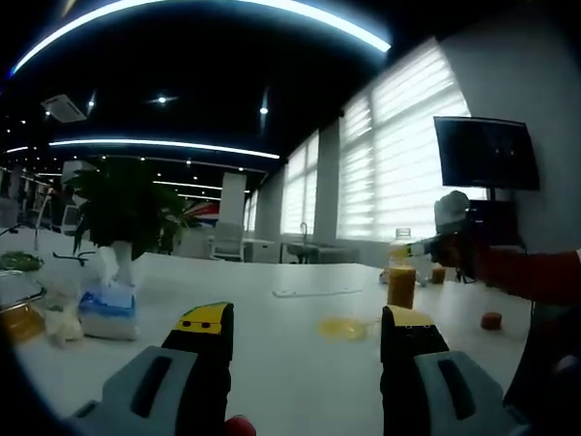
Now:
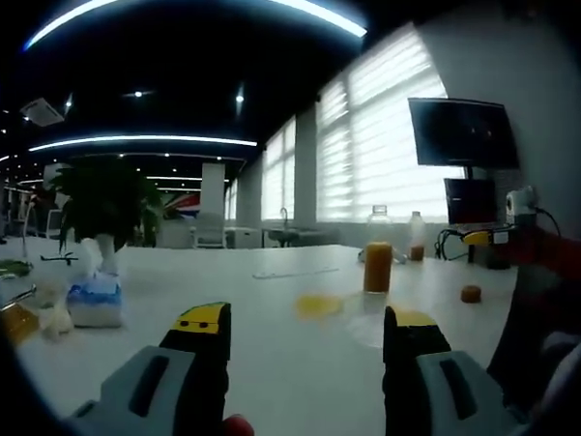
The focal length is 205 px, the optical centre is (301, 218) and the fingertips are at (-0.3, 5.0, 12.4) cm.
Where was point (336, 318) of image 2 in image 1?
[358, 341]
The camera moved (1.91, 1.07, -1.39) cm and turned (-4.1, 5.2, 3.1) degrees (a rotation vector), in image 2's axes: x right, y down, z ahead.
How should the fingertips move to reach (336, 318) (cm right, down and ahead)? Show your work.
Same point in image 1: (358, 341)
Lens distortion: too large to triangulate
Depth: about 32.6 cm
Right of the camera: about 6.2 cm
Down from the camera: about 17.6 cm
From the fingertips = (right, down, depth) - fingertips = (6.2, 17.6, 32.6) - (-0.3, 5.0, 12.4) = (6.5, 12.6, 20.2) cm
Is that point where the fingertips would close? no
